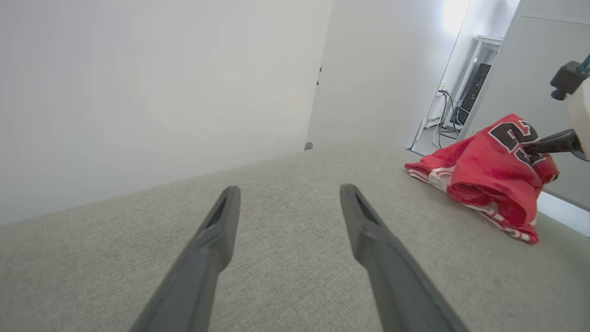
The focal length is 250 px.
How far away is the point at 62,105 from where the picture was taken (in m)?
0.300

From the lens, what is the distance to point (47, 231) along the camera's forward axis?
8.39 inches

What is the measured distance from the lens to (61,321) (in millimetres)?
151

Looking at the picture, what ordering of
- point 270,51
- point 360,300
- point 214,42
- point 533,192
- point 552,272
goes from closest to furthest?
point 360,300 < point 552,272 < point 533,192 < point 214,42 < point 270,51

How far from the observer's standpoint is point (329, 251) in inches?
8.79

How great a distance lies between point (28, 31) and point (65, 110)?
0.315 feet

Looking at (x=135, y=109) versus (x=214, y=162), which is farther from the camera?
(x=214, y=162)

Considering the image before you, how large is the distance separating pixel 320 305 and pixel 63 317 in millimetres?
167

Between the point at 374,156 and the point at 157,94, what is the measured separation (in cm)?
35.9

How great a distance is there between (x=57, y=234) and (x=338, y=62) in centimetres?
68.4

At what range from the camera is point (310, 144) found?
0.696m

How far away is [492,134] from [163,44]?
48.9 cm

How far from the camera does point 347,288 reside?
194mm

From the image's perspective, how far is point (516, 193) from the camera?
0.297 metres

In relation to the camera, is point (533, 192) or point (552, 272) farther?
point (533, 192)

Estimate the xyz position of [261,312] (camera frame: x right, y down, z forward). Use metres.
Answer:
(-0.023, 0.099, 0.172)

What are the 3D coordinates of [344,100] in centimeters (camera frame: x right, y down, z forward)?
(15.9, -21.0, 79.3)

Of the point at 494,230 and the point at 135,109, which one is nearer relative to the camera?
the point at 494,230

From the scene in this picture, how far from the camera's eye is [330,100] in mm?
740

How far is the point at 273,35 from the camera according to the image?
0.467m

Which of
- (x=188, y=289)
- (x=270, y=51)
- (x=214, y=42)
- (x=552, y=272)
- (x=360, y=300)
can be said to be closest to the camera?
(x=188, y=289)

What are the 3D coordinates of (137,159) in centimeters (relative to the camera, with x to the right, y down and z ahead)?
(-25.1, -1.1, 39.2)

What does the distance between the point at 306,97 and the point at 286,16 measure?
0.631 feet
